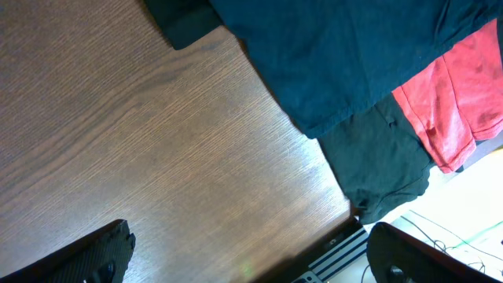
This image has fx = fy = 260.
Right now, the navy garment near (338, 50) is 9 inches from the gripper tips.
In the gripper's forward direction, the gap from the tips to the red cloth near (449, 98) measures 9 inches.
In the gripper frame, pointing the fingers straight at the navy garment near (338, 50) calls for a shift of 4 inches right and 2 inches up.
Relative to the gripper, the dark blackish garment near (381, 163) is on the right.
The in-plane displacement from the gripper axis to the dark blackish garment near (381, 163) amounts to 7 inches right and 4 inches down.
